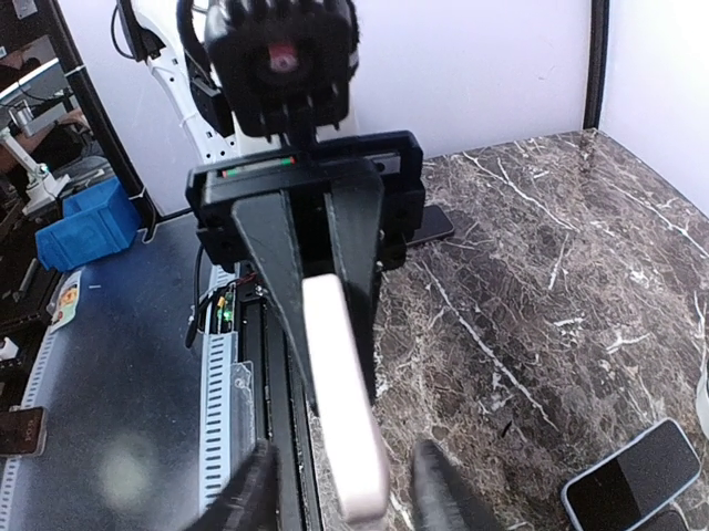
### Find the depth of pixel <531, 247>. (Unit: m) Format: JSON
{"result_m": 0.485}

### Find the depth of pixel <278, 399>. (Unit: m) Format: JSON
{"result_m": 0.398}

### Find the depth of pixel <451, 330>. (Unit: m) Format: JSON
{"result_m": 0.423}

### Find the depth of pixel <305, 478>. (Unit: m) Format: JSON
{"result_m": 0.332}

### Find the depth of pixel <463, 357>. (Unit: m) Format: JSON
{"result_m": 0.394}

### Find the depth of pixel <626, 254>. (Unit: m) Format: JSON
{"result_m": 0.436}

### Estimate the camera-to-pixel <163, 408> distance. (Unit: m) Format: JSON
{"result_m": 0.410}

